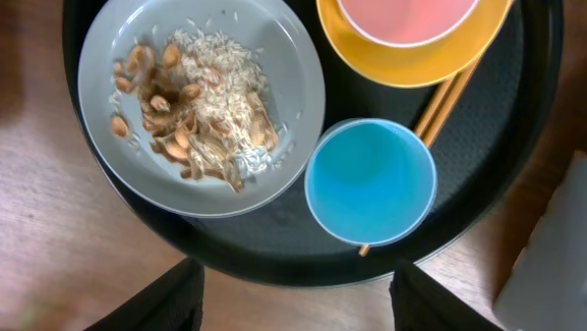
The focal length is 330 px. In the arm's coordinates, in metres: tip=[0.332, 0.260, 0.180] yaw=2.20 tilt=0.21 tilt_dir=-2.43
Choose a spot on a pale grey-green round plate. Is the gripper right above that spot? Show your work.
Pale grey-green round plate: pixel (303, 84)
Spot straight below the gripper: (300, 150)
Offset right in the image: about 0.002 m
Offset up in the image: about 0.052 m
Image right, in the arm's axes = (cos(yaw), sin(yaw)) = (cos(2.20), sin(2.20)) = (-0.589, 0.808)
Image up, in the arm's axes = (-sin(yaw), cos(yaw)) = (-0.808, -0.589)
Move = offset right * image right + offset up * image up = 0.002 * (-0.589, 0.808) + 0.052 * (-0.808, -0.589) = (-0.043, -0.029) m
New position = tip + move = (0.332, 0.260) + (-0.043, -0.029) = (0.289, 0.231) m
Distance to move = sqrt((-0.043)^2 + (-0.029)^2) = 0.052 m
Lined up (within 0.02 m)? 0.052 >= 0.02, so no
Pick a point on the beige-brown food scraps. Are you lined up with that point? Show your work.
Beige-brown food scraps: pixel (192, 109)
Spot straight below the gripper: (300, 150)
Offset right in the image: about -0.082 m
Offset up in the image: about 0.033 m
Image right, in the arm's axes = (cos(yaw), sin(yaw)) = (cos(2.20), sin(2.20)) = (-0.589, 0.808)
Image up, in the arm's axes = (-sin(yaw), cos(yaw)) = (-0.808, -0.589)
Move = offset right * image right + offset up * image up = -0.082 * (-0.589, 0.808) + 0.033 * (-0.808, -0.589) = (0.022, -0.086) m
New position = tip + move = (0.332, 0.260) + (0.022, -0.086) = (0.354, 0.174) m
Distance to move = sqrt(0.022^2 + (-0.086)^2) = 0.089 m
Lined up (within 0.02 m)? 0.089 >= 0.02, so no
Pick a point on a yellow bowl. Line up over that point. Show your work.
Yellow bowl: pixel (419, 65)
Spot straight below the gripper: (300, 150)
Offset right in the image: about 0.080 m
Offset up in the image: about 0.064 m
Image right, in the arm's axes = (cos(yaw), sin(yaw)) = (cos(2.20), sin(2.20)) = (-0.589, 0.808)
Image up, in the arm's axes = (-sin(yaw), cos(yaw)) = (-0.808, -0.589)
Move = offset right * image right + offset up * image up = 0.080 * (-0.589, 0.808) + 0.064 * (-0.808, -0.589) = (-0.099, 0.027) m
New position = tip + move = (0.332, 0.260) + (-0.099, 0.027) = (0.233, 0.287) m
Distance to move = sqrt((-0.099)^2 + 0.027^2) = 0.103 m
Already lined up (within 0.02 m)? 0.103 >= 0.02, so no
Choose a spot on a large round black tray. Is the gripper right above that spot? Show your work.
Large round black tray: pixel (268, 249)
Spot straight below the gripper: (300, 150)
Offset right in the image: about -0.029 m
Offset up in the image: about -0.095 m
Image right, in the arm's axes = (cos(yaw), sin(yaw)) = (cos(2.20), sin(2.20)) = (-0.589, 0.808)
Image up, in the arm's axes = (-sin(yaw), cos(yaw)) = (-0.808, -0.589)
Move = offset right * image right + offset up * image up = -0.029 * (-0.589, 0.808) + (-0.095) * (-0.808, -0.589) = (0.094, 0.033) m
New position = tip + move = (0.332, 0.260) + (0.094, 0.033) = (0.426, 0.293) m
Distance to move = sqrt(0.094^2 + 0.033^2) = 0.100 m
Lined up (within 0.02 m)? 0.100 >= 0.02, so no
